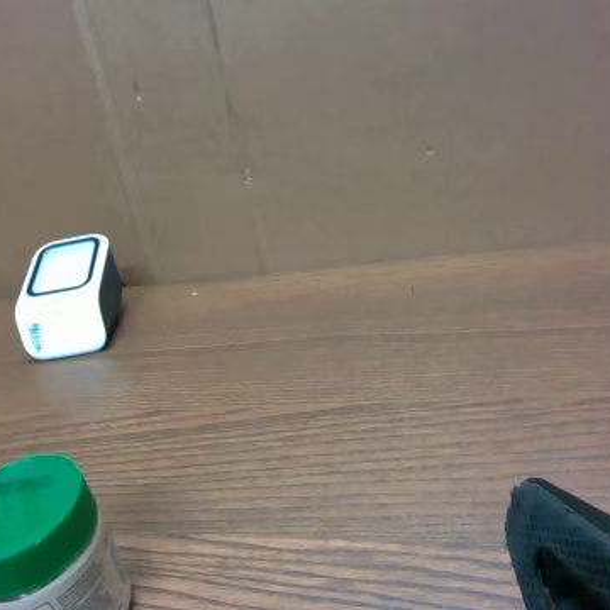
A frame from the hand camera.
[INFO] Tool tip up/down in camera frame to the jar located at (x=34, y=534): Down.
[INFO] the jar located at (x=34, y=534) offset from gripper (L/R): 3.7 inches to the left.
